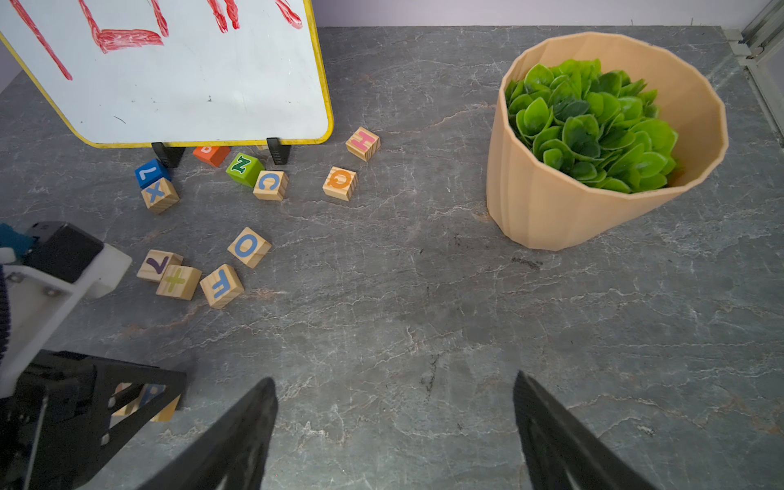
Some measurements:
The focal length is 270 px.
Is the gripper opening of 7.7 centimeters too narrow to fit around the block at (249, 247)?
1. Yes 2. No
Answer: 2. No
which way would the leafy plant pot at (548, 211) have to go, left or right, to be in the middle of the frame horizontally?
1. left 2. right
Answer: 1. left
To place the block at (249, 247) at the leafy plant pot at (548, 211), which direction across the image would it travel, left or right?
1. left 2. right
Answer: 2. right
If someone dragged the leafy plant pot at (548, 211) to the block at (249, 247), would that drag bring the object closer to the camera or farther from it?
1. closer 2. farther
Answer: 2. farther
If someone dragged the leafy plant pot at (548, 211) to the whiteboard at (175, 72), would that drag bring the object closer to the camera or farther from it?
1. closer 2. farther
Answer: 2. farther
